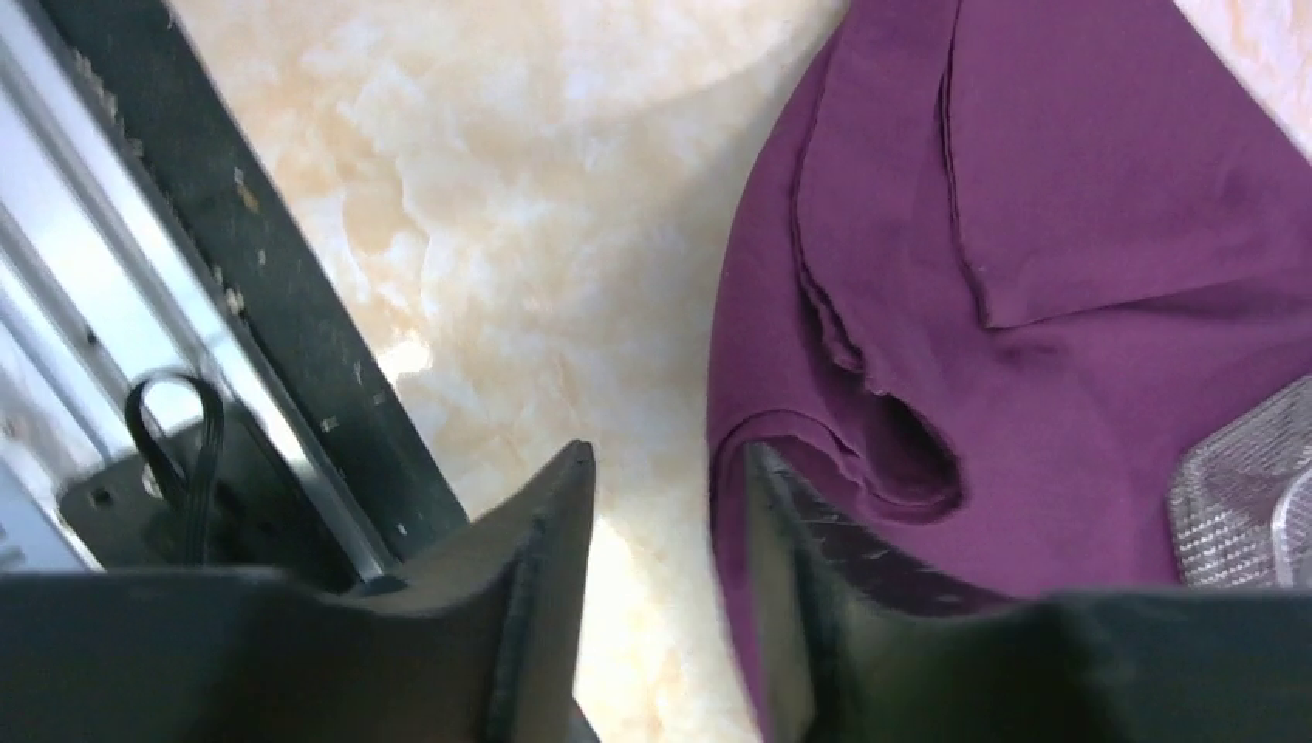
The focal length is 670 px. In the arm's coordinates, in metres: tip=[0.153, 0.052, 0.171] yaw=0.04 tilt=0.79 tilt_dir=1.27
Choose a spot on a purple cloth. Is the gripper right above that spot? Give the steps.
Purple cloth: pixel (1014, 308)
Going straight down, the gripper lands at: (553, 368)
Gap right in the image ~ 0.216 m
Gap up in the image ~ 0.026 m
Image right, in the arm's axes = (cos(yaw), sin(yaw)) = (cos(0.04), sin(0.04)) = (0.999, 0.040)
Image up, in the arm's axes = (-sin(yaw), cos(yaw)) = (-0.040, 0.999)
Move = gap right * image right + gap up * image up = 0.216 * (0.999, 0.040) + 0.026 * (-0.040, 0.999) = (0.215, 0.035) m
New position = tip + move = (0.153, 0.052) + (0.215, 0.035) = (0.368, 0.087) m
Distance to move = sqrt(0.215**2 + 0.035**2) = 0.218 m
Lined up (within 0.02 m)? 0.218 >= 0.02, so no
